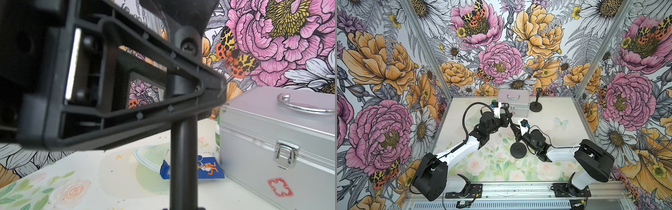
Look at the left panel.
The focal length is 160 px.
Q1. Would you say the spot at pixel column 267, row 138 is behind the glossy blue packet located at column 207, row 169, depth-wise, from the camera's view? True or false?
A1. false

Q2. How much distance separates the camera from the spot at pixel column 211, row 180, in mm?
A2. 342 mm

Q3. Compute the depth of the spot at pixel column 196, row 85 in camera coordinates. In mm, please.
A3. 91 mm

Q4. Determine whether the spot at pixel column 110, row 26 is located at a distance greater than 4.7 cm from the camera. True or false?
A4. true

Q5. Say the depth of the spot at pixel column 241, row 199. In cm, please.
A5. 28.7 cm

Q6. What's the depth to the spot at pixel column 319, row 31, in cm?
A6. 34.7 cm

